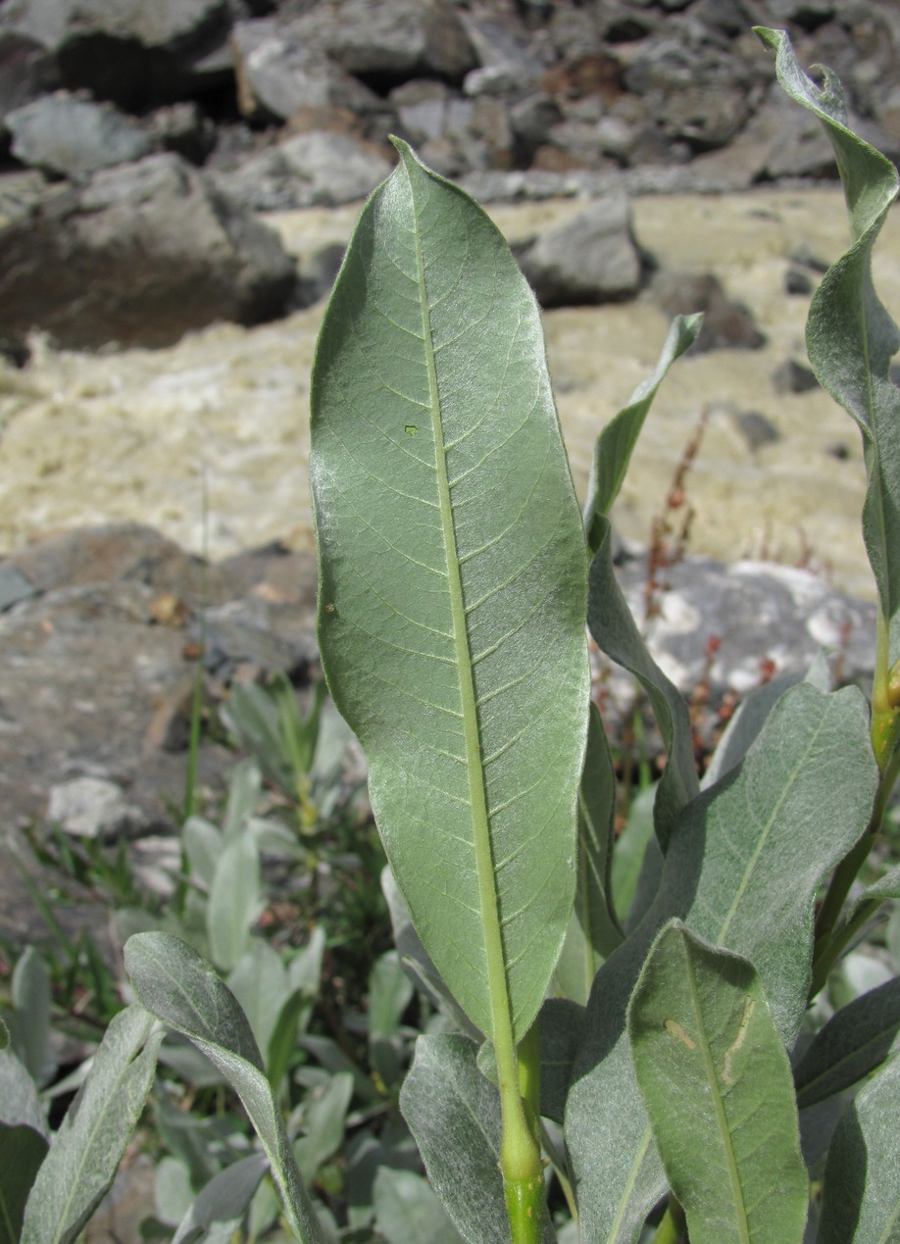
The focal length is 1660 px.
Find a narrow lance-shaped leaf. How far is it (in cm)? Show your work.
Location: (452, 604)
Edge pixels: (407, 148), (526, 1238)
Span in the image = sqrt((526 - 407)**2 + (1238 - 148)**2) = 1096 px
Actual span ~ 9.2 cm
Distance = focal length * actual span / span in the image = 1660 * 9.2 / 1096 = 13.9 cm
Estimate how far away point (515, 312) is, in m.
0.14
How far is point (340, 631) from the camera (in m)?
0.14
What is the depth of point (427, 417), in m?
0.14
